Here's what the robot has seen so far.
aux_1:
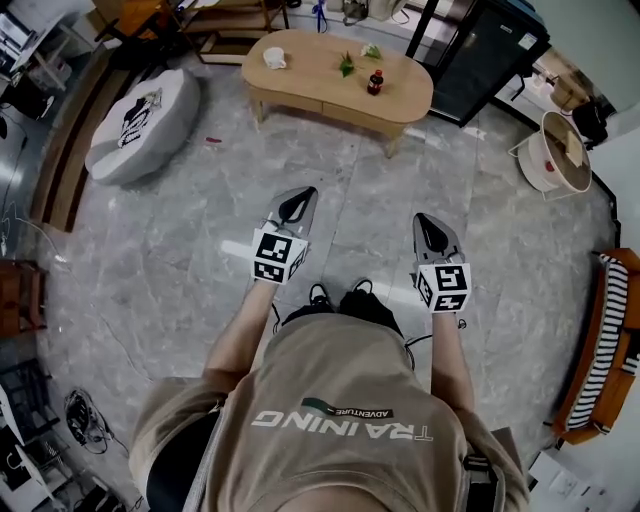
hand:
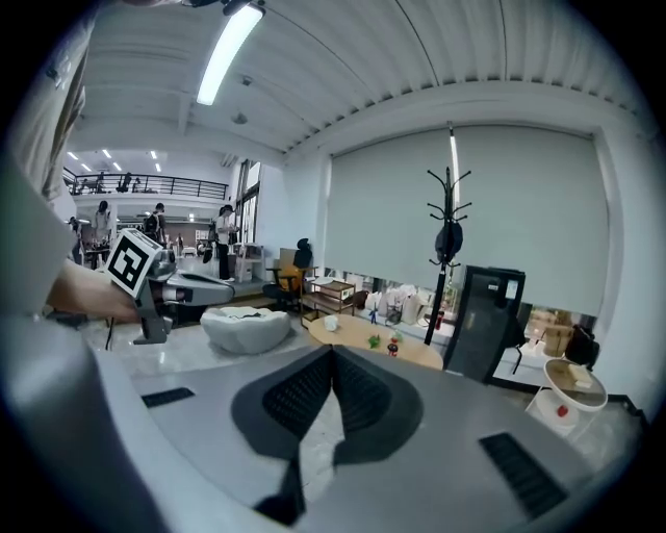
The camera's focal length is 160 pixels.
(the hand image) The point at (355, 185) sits 6.8 feet from the camera.
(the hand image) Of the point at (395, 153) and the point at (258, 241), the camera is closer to the point at (395, 153).
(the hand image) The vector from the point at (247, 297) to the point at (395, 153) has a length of 10.8 feet.
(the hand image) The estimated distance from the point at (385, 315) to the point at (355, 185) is 5.8 feet.
